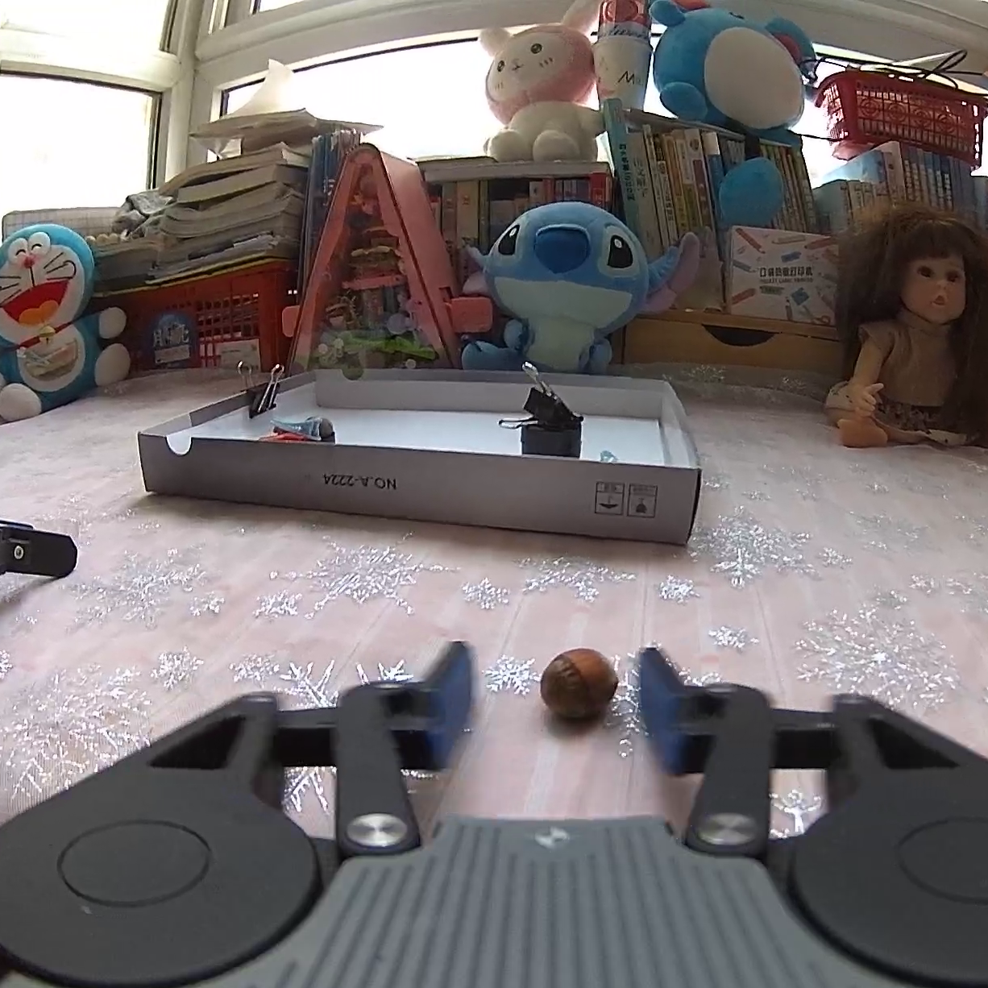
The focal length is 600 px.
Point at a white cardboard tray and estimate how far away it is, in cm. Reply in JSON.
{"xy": [417, 484], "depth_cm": 26.6}
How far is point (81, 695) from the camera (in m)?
0.137
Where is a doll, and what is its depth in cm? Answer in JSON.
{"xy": [925, 323], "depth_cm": 45.2}
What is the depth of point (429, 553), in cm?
24.6
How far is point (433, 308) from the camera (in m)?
0.516
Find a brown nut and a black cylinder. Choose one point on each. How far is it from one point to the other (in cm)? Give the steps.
Brown nut: pixel (579, 683), depth ≈ 15.7 cm
Black cylinder: pixel (550, 424), depth ≈ 32.3 cm
Offset across the image ≈ 9.4 cm
Depth offset = 32.3 - 15.7 = 16.6 cm
Total distance = √(offset across the image² + depth offset²) = √(9.4² + 16.6²) = 19.1 cm
